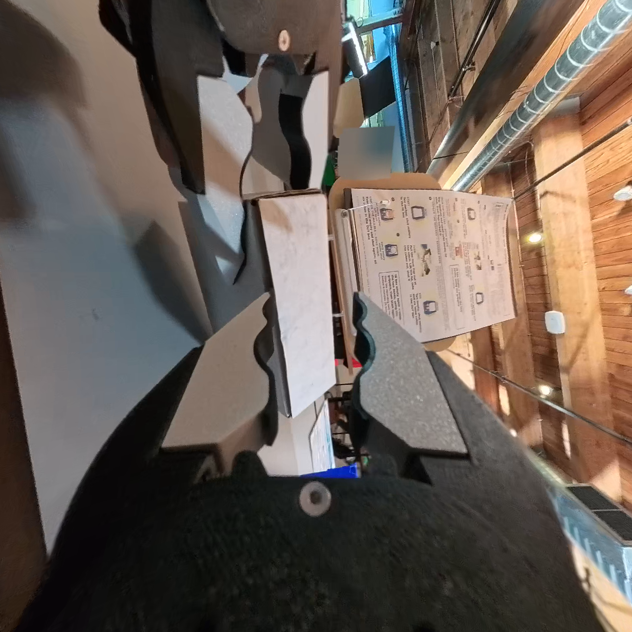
From the camera's viewpoint, is point column 607, row 75 closer in than point column 532, row 4?
no
What is the distance between the camera and point column 399, row 412 in m? Number only.
0.07
Depth check: which is nearer the camera, point column 330, row 487 or point column 591, row 278?
point column 330, row 487
How far off is point column 528, row 76 from whoever took this picture in m? Number only.
2.64
How far away from the viewer does point column 534, row 427 sit in m? Number only.
4.10
distance point column 591, row 278 and point column 330, row 487
In m, please. Number only.
4.11
